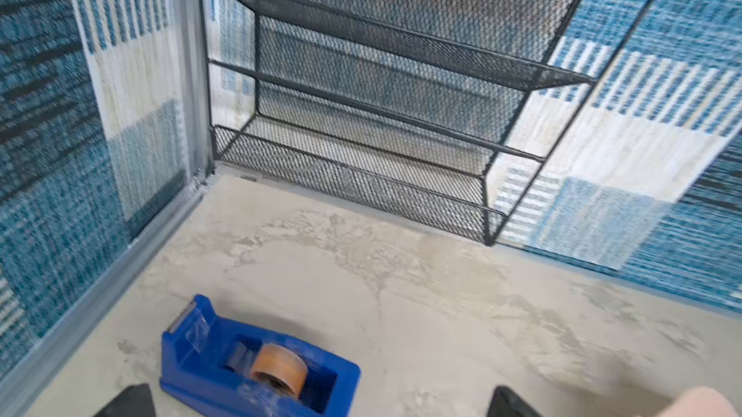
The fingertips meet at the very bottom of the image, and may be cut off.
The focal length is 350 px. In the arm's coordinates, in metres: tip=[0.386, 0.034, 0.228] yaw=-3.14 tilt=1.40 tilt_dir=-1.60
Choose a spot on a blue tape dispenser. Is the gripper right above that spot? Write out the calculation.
Blue tape dispenser: pixel (259, 380)
Going straight down, the gripper lands: below the image
Gap right in the image ~ -0.018 m
Gap up in the image ~ 0.084 m
Image right, in the arm's axes = (cos(yaw), sin(yaw)) = (cos(-3.14), sin(-3.14)) = (-1.000, -0.002)
Image up, in the arm's axes = (-sin(yaw), cos(yaw)) = (0.002, -1.000)
Move = gap right * image right + gap up * image up = -0.018 * (-1.000, -0.002) + 0.084 * (0.002, -1.000) = (0.018, -0.084) m
New position = tip + move = (0.386, 0.034) + (0.018, -0.084) = (0.404, -0.050) m
Distance to move = sqrt(0.018**2 + (-0.084)**2) = 0.086 m
Lined up (within 0.02 m)? 0.086 >= 0.02, so no
